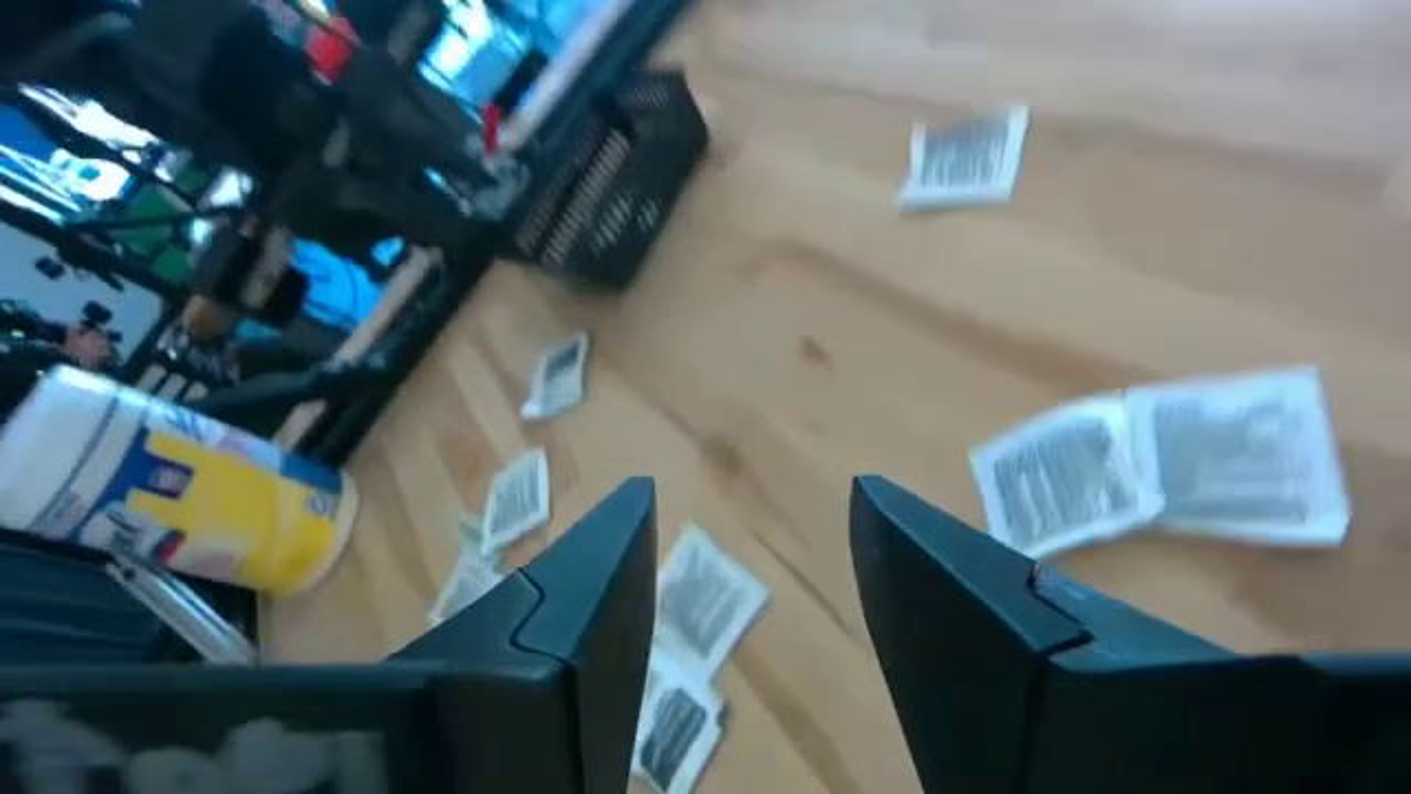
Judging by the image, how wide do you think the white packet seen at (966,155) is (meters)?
0.052 meters.
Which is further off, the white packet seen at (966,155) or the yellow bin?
The yellow bin.
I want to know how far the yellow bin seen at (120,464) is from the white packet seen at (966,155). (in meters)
0.536 meters.
